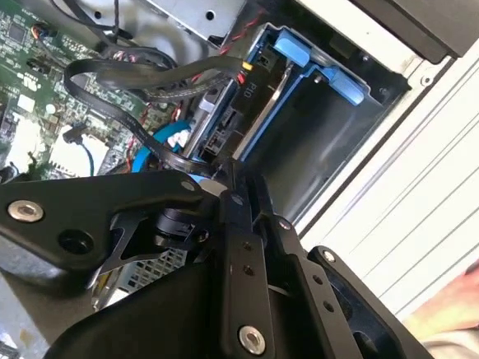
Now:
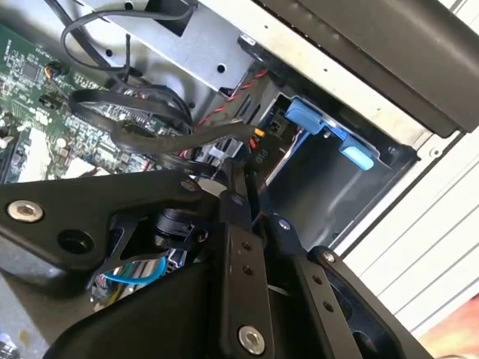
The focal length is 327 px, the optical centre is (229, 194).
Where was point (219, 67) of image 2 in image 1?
[208, 14]
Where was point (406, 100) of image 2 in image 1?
[396, 23]
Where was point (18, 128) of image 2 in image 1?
[6, 95]
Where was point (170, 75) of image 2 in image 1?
[160, 37]
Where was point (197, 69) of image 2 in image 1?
[185, 16]
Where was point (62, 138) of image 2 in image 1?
[51, 105]
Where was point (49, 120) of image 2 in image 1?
[38, 86]
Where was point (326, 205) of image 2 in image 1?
[318, 155]
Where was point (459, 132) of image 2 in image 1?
[450, 57]
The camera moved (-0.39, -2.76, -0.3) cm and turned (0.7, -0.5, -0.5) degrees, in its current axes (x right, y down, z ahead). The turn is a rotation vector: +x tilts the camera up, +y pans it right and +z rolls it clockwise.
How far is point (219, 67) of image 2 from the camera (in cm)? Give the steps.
Same point in image 1: (208, 14)
Lens distortion: small
Without the rotation = (208, 14) rotated by (-0.7, 0.5, 0.5) degrees = (213, 19)
Disparity in y = 19 - 67 = -48 px
Pixels from centre = 19 - 194 = -175 px
Depth = (focal length * move down - pixels from centre * move ahead) / disparity = (327 * (-2.76) - (-175) * (-0.3)) / (-48) = (-902.52 - 52.5) / (-48) = -955.02 / (-48) = 19.9 cm
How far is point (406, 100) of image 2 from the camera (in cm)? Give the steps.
Same point in image 1: (396, 23)
Lens distortion: small
Without the rotation = (396, 23) rotated by (-0.7, 0.5, 0.5) degrees = (400, 29)
Disparity in y = 29 - 100 = -71 px
Pixels from centre = 29 - 194 = -165 px
Depth = (focal length * move down - pixels from centre * move ahead) / disparity = (327 * (-2.76) - (-165) * (-0.3)) / (-71) = (-902.52 - 49.5) / (-71) = -952.02 / (-71) = 13.4 cm
